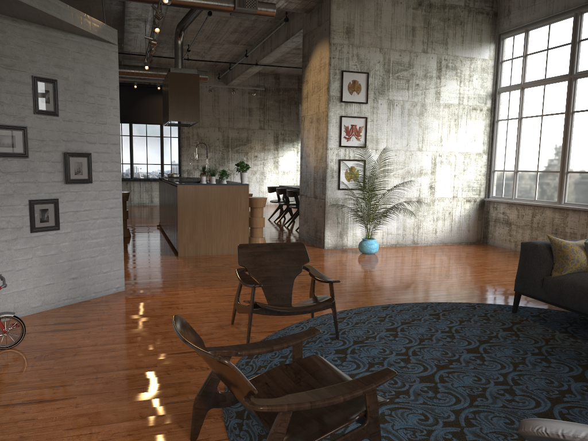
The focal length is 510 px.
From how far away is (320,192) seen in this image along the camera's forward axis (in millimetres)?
10026

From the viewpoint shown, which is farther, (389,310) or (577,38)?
(577,38)

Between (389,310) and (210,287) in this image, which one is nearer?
(389,310)

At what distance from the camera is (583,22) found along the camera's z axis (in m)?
8.61

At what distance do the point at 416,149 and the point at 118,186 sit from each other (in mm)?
6246

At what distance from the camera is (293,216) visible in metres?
13.7

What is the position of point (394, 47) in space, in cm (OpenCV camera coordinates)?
(194, -365, 980)

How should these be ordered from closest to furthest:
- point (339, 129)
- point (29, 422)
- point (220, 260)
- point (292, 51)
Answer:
point (29, 422) → point (220, 260) → point (339, 129) → point (292, 51)

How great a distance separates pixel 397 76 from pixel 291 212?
559 centimetres

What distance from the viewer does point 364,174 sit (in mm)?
9235

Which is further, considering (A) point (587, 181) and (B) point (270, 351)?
(A) point (587, 181)

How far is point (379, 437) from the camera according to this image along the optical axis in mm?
2500

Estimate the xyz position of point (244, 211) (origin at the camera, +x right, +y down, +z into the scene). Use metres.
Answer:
(-0.88, -0.46, 9.05)

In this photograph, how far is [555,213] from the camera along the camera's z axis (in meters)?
9.19

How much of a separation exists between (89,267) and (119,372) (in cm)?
238

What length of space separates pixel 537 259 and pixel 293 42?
9441 mm

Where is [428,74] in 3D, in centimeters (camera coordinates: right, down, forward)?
(266, -322, 1011)

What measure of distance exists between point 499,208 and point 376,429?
357 inches

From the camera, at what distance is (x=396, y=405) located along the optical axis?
341 centimetres

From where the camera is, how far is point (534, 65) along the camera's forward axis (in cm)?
965

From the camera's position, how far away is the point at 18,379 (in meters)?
3.71

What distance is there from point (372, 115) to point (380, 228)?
222 centimetres

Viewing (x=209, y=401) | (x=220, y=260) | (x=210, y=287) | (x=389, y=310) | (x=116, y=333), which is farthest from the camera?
(x=220, y=260)
